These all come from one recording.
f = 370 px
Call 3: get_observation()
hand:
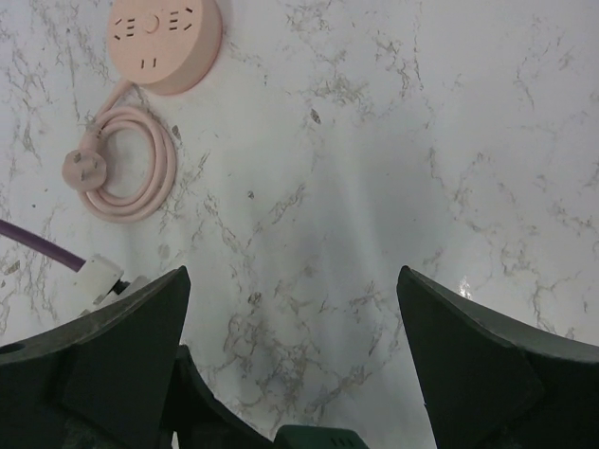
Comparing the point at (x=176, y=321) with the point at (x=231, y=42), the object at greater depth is the point at (x=231, y=42).
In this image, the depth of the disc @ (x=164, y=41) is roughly 30.3cm.
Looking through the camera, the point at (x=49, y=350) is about 7.3cm away.
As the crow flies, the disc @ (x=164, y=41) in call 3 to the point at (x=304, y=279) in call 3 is 22.6cm.
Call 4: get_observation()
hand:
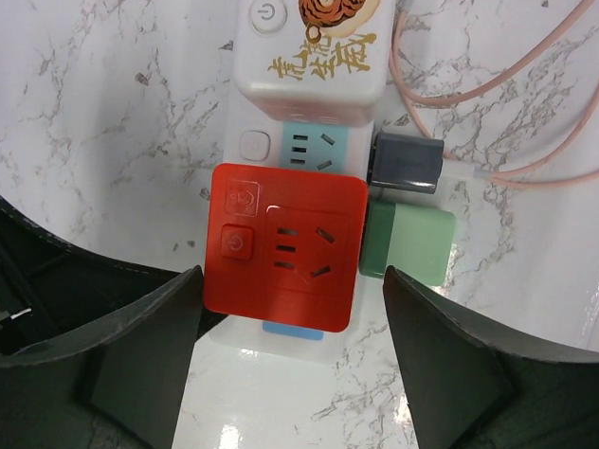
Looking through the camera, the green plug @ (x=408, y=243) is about 19.1cm away.
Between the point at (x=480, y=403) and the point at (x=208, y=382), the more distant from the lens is the point at (x=208, y=382).
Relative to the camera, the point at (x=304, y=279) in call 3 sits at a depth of 28.5cm.
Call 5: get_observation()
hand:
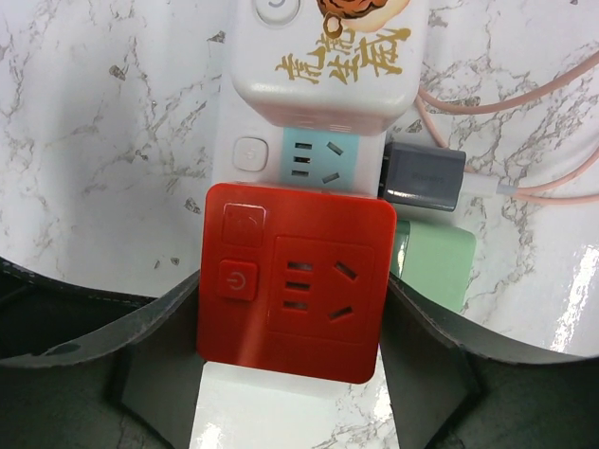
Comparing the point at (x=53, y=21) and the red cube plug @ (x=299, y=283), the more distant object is the point at (x=53, y=21).
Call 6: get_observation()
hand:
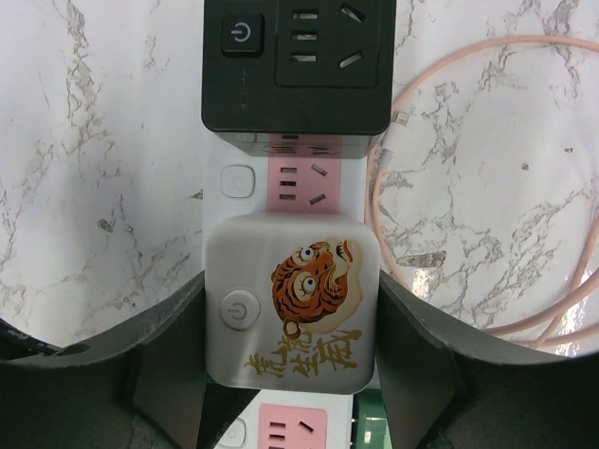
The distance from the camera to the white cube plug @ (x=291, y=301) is 11.6cm.
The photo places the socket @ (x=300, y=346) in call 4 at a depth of 20.3cm.
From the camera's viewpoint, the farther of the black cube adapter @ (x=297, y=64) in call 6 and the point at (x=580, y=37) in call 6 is the point at (x=580, y=37) in call 6.
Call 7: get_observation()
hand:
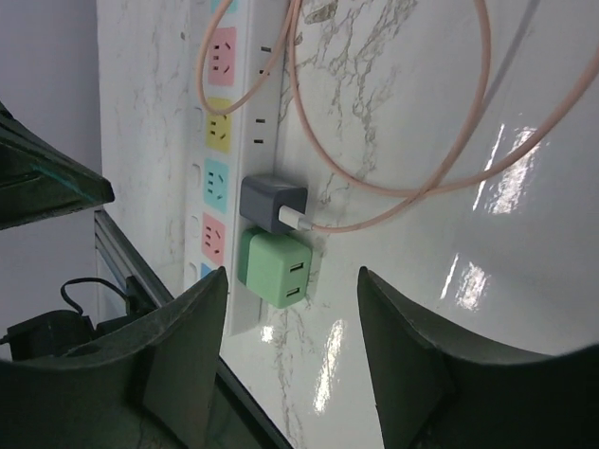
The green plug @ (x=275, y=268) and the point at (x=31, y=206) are 14.1cm apart.
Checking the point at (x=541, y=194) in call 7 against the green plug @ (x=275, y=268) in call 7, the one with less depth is the point at (x=541, y=194) in call 7.
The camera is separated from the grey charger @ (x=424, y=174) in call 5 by 16.4cm.
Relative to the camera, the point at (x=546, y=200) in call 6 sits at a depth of 19.3cm.
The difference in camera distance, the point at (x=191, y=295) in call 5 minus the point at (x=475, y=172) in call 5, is -7.4cm.
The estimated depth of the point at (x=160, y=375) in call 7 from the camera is 7.5cm.
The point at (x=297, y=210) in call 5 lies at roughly 11.2cm from the camera.
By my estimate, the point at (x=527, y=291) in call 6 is 19.6cm from the camera.
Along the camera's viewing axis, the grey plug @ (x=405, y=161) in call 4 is 18.6cm out.
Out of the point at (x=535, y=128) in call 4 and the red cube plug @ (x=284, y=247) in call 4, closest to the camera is the red cube plug @ (x=284, y=247) in call 4.
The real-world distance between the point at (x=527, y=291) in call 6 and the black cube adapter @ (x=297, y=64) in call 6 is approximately 17.0cm.
